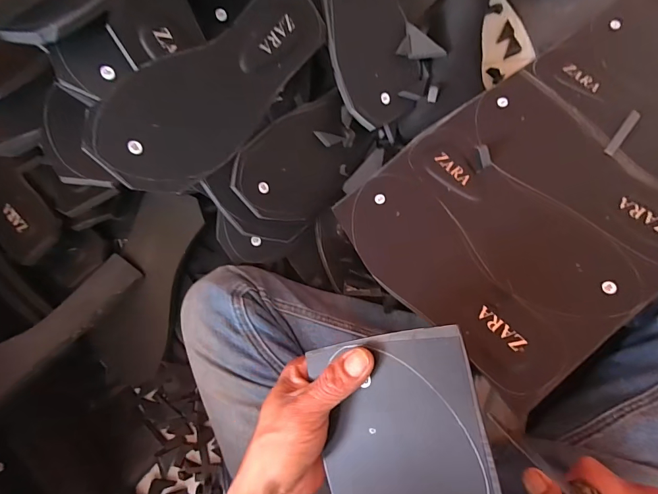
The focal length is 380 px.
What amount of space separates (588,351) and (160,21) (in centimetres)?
45.5

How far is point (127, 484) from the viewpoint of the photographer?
0.498 metres

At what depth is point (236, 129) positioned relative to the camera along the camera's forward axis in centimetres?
39.1

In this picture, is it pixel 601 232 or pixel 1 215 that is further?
pixel 1 215

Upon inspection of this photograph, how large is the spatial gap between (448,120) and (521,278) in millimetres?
197

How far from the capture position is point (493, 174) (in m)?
0.386

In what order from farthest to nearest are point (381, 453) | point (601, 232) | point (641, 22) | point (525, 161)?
point (641, 22) > point (525, 161) > point (601, 232) > point (381, 453)

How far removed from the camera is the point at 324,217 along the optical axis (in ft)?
1.475

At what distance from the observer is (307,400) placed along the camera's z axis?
226 millimetres

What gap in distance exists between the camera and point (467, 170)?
394 mm

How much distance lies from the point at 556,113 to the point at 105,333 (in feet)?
1.860

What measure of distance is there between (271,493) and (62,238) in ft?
1.320

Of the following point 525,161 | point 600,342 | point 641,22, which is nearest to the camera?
point 600,342

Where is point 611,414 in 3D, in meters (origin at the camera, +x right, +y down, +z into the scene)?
(0.245, 0.146, 0.310)

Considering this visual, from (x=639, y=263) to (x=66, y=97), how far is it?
0.551m

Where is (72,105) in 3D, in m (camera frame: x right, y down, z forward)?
(-0.252, -0.137, 0.396)

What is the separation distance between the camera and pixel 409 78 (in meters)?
0.453

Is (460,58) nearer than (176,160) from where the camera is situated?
No

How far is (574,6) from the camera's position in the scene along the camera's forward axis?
0.478 metres

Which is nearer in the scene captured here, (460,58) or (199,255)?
(460,58)

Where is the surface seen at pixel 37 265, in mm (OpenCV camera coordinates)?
(-337, 24, 456)

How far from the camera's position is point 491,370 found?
1.007ft

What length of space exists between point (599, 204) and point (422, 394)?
270mm
